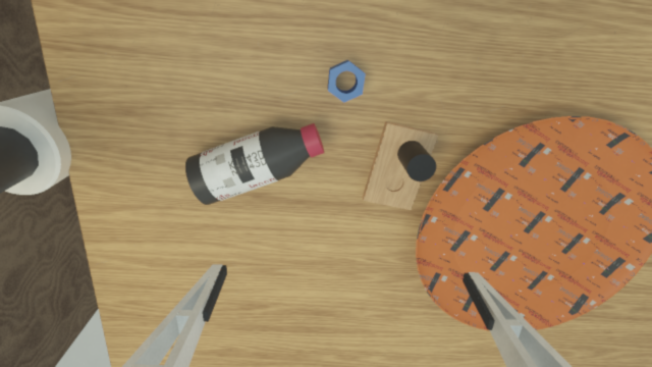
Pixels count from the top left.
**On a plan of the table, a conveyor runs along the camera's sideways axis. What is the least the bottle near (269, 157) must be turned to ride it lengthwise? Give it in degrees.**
20 deg

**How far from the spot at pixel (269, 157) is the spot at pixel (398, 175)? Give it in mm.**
141 millimetres

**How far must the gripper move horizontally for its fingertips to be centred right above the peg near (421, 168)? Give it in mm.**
94 millimetres

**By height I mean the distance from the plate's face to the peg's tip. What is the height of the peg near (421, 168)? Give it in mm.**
42 millimetres

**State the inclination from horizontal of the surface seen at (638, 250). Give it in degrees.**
24 deg

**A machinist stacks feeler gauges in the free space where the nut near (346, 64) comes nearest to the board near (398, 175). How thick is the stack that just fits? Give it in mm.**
40 millimetres

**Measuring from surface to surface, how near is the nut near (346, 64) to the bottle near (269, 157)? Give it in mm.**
32 millimetres

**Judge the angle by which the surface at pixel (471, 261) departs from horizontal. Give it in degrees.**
0 deg

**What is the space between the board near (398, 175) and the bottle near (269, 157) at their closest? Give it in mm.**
57 millimetres

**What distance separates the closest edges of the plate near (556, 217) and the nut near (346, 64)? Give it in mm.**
121 millimetres

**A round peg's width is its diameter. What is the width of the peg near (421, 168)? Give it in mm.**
27 millimetres

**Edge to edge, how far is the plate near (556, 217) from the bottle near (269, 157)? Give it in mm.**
124 millimetres

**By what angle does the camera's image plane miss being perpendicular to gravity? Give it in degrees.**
24 deg

